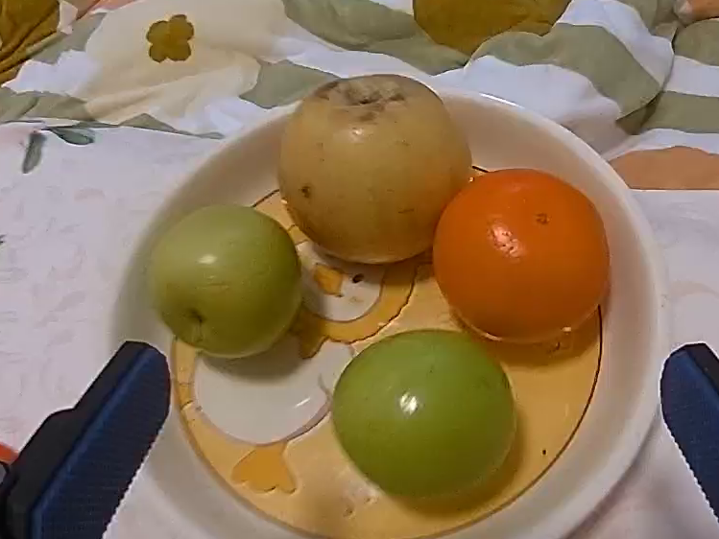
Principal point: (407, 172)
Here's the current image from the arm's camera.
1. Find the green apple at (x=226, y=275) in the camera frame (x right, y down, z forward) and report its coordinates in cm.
[-5.9, 2.9, 18.1]
